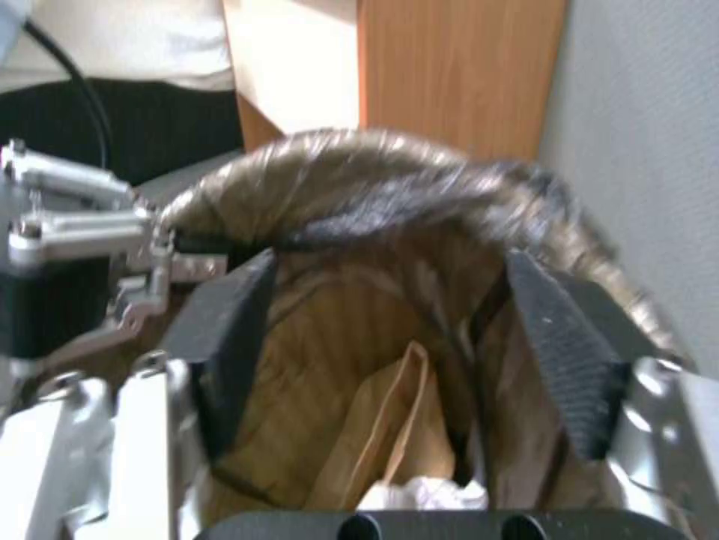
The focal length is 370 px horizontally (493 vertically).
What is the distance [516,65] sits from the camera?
0.407 m

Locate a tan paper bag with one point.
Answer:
[390,427]

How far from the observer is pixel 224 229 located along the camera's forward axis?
0.196 m

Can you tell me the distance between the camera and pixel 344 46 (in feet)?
0.987

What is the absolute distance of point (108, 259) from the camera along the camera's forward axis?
16.0cm

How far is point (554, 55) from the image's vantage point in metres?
0.442

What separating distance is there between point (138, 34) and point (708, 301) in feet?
2.548

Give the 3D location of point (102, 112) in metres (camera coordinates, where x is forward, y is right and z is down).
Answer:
(0.534, -0.383, -0.174)

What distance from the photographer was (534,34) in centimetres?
40.5

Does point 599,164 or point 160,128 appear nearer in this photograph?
point 599,164

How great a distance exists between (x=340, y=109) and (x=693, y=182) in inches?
14.71

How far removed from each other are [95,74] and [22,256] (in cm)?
50.1

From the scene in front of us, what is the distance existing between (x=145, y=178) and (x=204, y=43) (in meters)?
0.193

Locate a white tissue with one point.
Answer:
[427,490]

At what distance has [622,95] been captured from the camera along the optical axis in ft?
1.342

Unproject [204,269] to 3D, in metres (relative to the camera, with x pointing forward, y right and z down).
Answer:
(0.197, -0.085, 0.000)

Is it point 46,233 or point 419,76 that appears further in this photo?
point 419,76

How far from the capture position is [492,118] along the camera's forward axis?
0.419 metres

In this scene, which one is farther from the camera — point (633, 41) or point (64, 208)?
point (633, 41)
